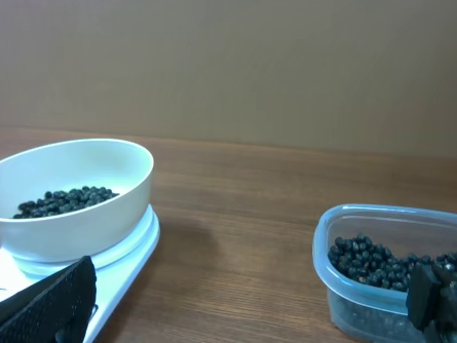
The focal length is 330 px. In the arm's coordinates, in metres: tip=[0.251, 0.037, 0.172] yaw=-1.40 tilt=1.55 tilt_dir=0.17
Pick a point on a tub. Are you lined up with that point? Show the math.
Tub: pixel (369, 264)
Going straight down, the gripper lands: below the picture
Error right in the picture: about 0.104 m
Error up in the picture: about 0.166 m
Picture right, in the arm's axes = (cos(yaw), sin(yaw)) = (cos(-1.40), sin(-1.40)) = (0.170, -0.985)
Picture up, in the arm's axes = (-sin(yaw), cos(yaw)) = (0.985, 0.170)
Move = error right * picture right + error up * picture up = 0.104 * (0.170, -0.985) + 0.166 * (0.985, 0.170) = (0.181, -0.074) m
Goal = tip + move = (0.251, 0.037) + (0.181, -0.074) = (0.432, -0.037) m
Length of the move = sqrt(0.181^2 + (-0.074)^2) = 0.196 m
Lined up (within 0.02 m)? 0.196 >= 0.02, so no
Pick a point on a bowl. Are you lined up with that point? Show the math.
Bowl: pixel (86, 229)
Going straight down, the gripper lands: below the picture
Error right in the picture: about -0.145 m
Error up in the picture: about 0.156 m
Picture right, in the arm's axes = (cos(yaw), sin(yaw)) = (cos(-1.40), sin(-1.40)) = (0.170, -0.985)
Picture up, in the arm's axes = (-sin(yaw), cos(yaw)) = (0.985, 0.170)
Move = error right * picture right + error up * picture up = -0.145 * (0.170, -0.985) + 0.156 * (0.985, 0.170) = (0.129, 0.169) m
Goal = tip + move = (0.251, 0.037) + (0.129, 0.169) = (0.380, 0.206) m
Length of the move = sqrt(0.129^2 + 0.169^2) = 0.213 m
Lined up (within 0.02 m)? 0.213 >= 0.02, so no
